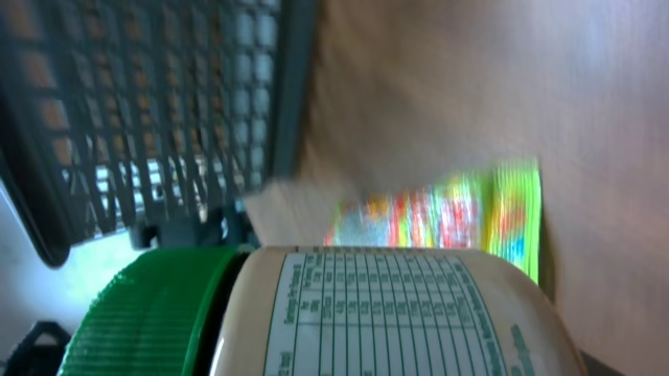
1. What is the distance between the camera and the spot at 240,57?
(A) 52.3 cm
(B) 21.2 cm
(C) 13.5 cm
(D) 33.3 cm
D
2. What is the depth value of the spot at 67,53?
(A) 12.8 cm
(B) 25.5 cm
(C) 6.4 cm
B
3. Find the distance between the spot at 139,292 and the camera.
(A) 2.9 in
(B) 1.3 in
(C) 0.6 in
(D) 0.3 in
A
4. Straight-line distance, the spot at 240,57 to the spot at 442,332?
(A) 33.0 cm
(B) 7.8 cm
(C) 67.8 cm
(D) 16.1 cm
A
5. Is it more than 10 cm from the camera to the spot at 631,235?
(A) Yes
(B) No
A
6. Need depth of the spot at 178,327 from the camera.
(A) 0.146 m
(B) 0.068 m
B
